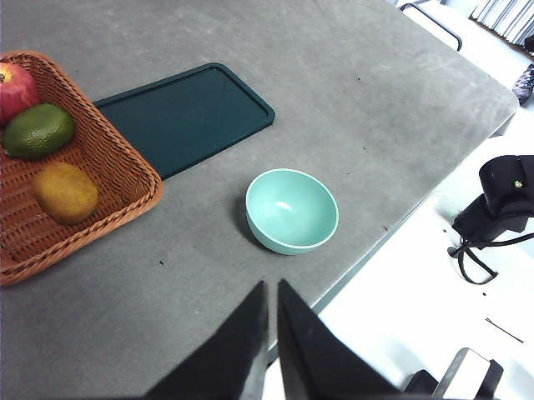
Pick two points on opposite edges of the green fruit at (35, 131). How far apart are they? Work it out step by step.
True size ~ 5.5 cm
Endpoints: (25, 110), (48, 154)
Size in the image = sqrt((48 - 25)**2 + (154 - 110)**2) = 50 px
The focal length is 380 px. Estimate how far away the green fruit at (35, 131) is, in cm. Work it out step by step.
Distance from the camera = focal length * true size / size in the image = 380 * 5.5 / 50 = 41.8 cm
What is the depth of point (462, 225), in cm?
57.7
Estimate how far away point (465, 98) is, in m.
0.838
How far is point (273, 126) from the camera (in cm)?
62.7
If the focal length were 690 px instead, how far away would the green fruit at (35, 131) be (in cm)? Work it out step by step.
Distance from the camera = focal length * true size / size in the image = 690 * 5.5 / 50 = 75.9 cm
